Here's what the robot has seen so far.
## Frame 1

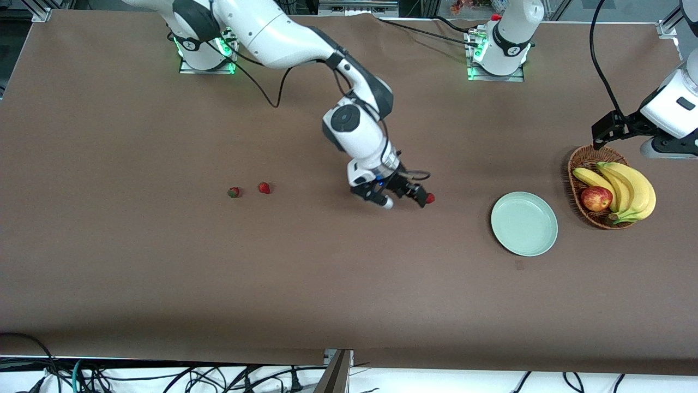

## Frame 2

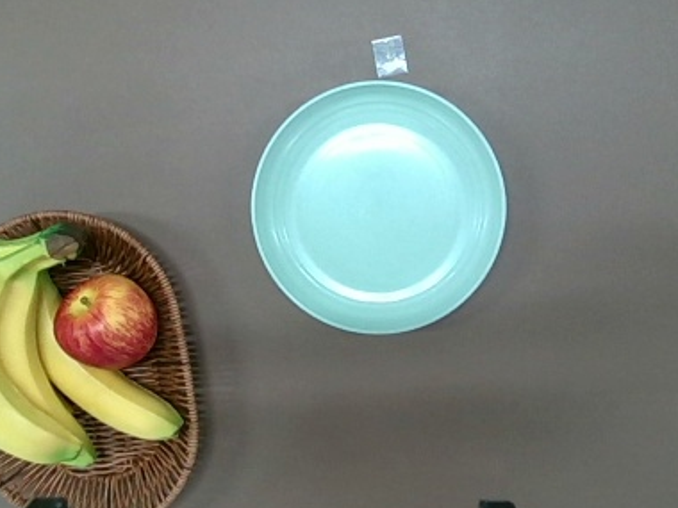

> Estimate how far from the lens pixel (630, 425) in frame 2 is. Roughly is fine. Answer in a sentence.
The image puts pixel (630, 425) in frame 2 at a depth of 563 millimetres.
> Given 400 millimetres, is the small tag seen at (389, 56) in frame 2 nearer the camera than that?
No.
